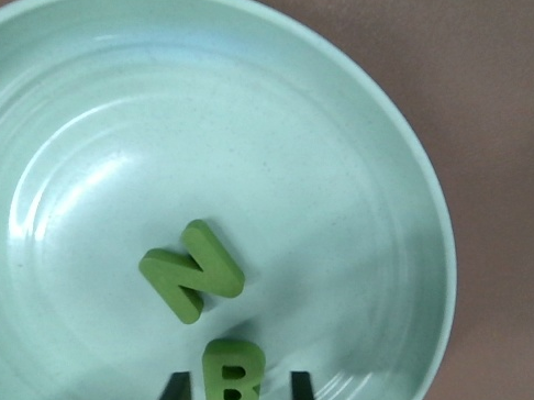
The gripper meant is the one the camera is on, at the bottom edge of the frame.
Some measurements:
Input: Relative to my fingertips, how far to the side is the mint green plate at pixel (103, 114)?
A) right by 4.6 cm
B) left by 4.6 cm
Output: B) left by 4.6 cm
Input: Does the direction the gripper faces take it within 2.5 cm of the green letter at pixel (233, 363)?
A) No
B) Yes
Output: B) Yes
